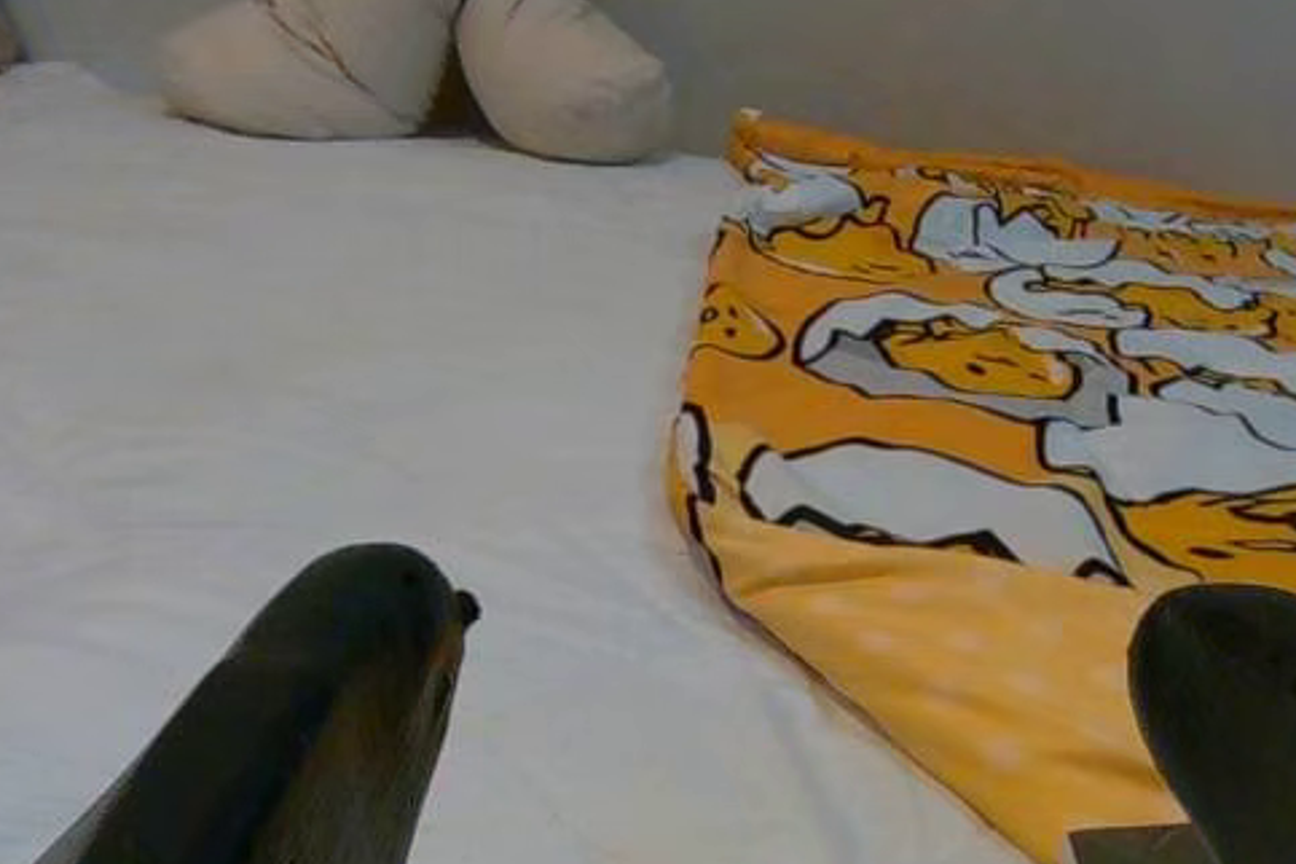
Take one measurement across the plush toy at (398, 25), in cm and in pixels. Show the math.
Real size ≈ 38.4 cm
Endpoints: (186, 25), (615, 25)
Size in the image = 615 − 186 = 429 px
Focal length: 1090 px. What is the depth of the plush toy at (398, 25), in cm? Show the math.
Depth = focal length × real size ÷ size in the image = 1090 × 38.4 ÷ 429 = 97.6 cm
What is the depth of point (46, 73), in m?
1.128
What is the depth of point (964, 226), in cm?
85.7
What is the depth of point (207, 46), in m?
0.954
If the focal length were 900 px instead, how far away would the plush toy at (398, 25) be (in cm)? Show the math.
Depth = focal length × real size ÷ size in the image = 900 × 38.4 ÷ 429 = 80.6 cm
